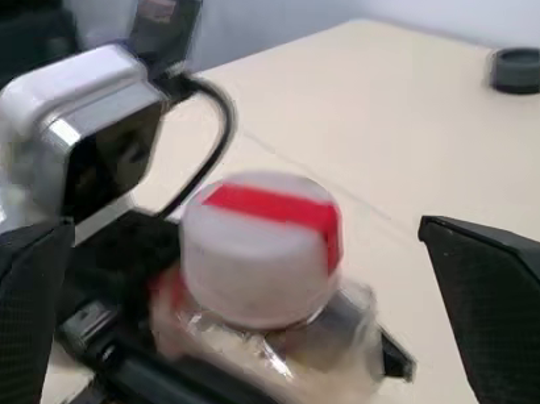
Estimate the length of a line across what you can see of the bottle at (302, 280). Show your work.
True size ≈ 4.6 cm
Edge pixels: (247, 378), (340, 213)
Size in pixels = √((340 - 247)² + (378 - 213)²) = 189 px
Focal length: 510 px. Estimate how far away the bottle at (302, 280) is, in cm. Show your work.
Depth = focal length · true size / size in pixels = 510 · 4.6 / 189 = 12.4 cm
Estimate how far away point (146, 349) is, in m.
0.143
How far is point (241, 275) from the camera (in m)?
0.116
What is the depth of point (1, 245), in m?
0.080
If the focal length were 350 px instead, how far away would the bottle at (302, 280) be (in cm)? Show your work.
Depth = focal length · true size / size in pixels = 350 · 4.6 / 189 = 8.5 cm
